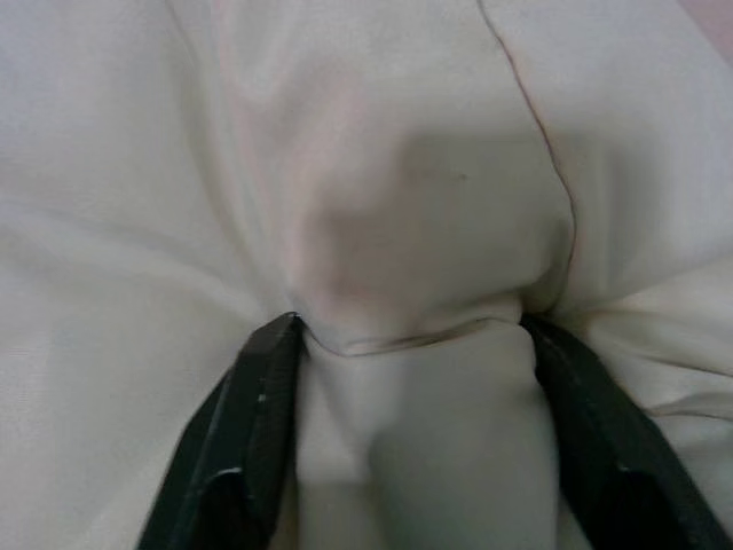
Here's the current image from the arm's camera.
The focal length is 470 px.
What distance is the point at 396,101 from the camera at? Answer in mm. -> 74 mm
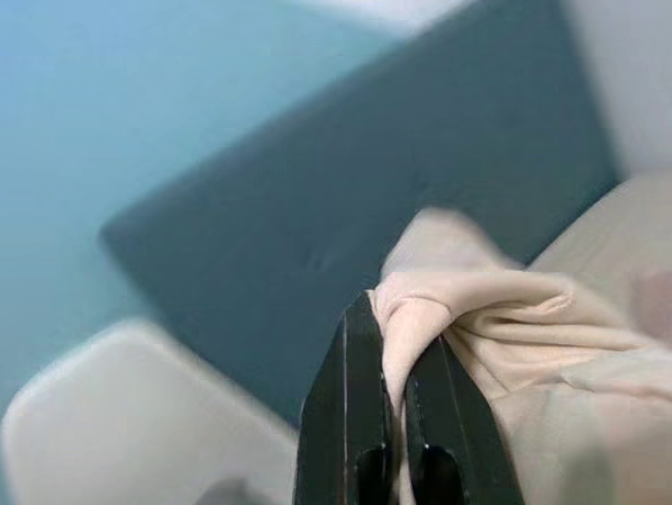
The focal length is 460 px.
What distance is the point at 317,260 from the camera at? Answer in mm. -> 723 mm
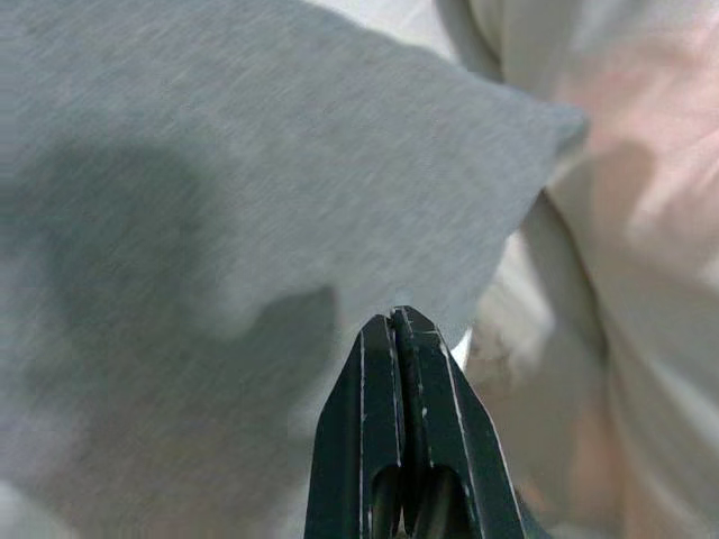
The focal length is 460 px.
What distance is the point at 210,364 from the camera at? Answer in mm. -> 154 mm
